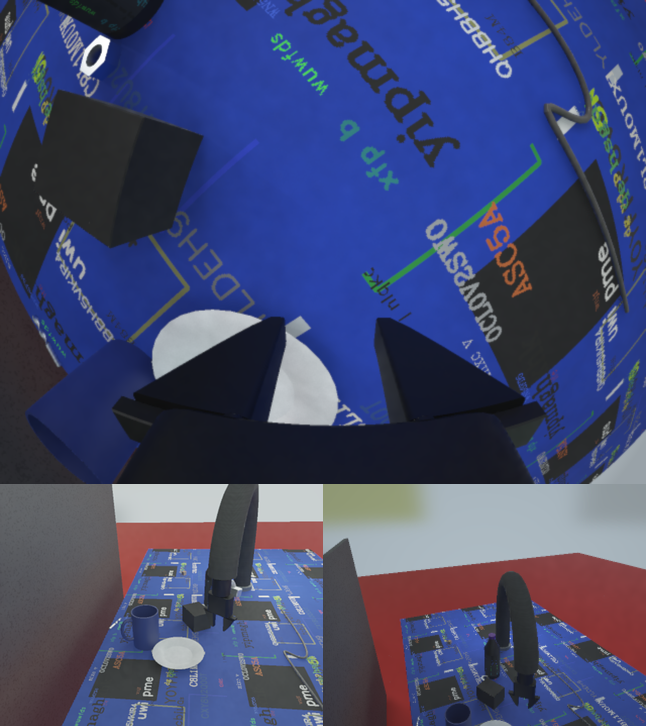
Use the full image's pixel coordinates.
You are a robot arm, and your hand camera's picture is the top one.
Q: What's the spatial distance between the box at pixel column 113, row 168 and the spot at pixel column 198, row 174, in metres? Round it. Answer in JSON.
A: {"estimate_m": 0.06}
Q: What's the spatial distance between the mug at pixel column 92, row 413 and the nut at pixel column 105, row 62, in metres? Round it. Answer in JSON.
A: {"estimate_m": 0.25}
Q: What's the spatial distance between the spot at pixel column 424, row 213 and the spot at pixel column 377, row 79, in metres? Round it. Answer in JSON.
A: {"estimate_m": 0.09}
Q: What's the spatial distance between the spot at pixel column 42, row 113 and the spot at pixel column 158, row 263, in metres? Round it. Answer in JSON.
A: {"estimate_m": 0.22}
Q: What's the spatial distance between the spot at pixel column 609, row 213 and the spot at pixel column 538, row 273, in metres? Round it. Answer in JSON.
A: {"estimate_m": 0.11}
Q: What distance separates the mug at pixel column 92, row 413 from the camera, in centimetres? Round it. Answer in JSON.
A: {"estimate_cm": 11}
